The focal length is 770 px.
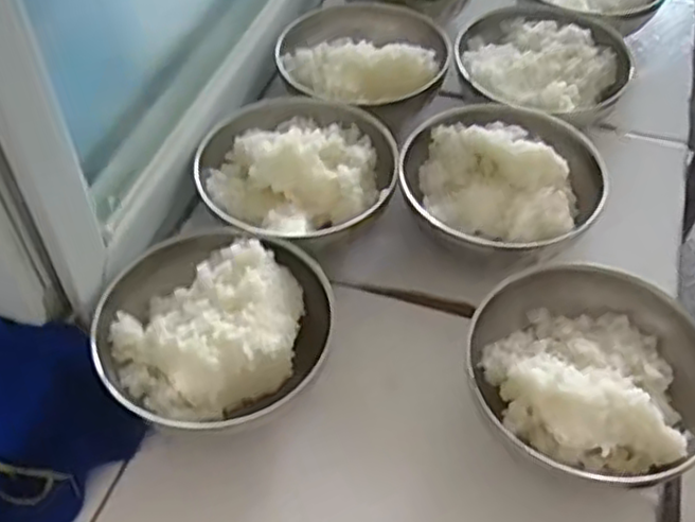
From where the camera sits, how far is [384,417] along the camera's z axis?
52.0 centimetres

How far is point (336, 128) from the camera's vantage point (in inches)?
24.03

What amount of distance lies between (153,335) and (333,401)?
128 millimetres

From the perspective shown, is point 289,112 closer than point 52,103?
No

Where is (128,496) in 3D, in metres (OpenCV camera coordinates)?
(-0.136, 0.146, 0.480)

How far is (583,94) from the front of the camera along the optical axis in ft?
2.156

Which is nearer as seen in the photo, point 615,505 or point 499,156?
point 615,505

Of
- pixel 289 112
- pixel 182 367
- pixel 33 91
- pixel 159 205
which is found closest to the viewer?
pixel 33 91

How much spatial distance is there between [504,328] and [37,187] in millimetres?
311

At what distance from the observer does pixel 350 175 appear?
582 millimetres

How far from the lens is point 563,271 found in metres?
0.511

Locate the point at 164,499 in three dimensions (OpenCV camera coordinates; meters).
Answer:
(-0.114, 0.148, 0.479)

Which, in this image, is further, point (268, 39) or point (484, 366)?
point (268, 39)

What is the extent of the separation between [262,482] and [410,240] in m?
0.227

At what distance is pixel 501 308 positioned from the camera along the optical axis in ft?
1.727

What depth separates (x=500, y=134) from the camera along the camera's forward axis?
612mm

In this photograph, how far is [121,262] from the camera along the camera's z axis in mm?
524

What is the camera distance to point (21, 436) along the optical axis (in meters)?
0.466

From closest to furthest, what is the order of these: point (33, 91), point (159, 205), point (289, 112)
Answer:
point (33, 91) < point (159, 205) < point (289, 112)

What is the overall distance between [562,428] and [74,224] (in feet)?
1.028

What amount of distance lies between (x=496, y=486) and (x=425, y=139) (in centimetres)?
27.4

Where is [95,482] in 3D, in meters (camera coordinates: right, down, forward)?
(-0.158, 0.139, 0.482)

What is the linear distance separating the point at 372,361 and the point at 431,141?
0.622ft
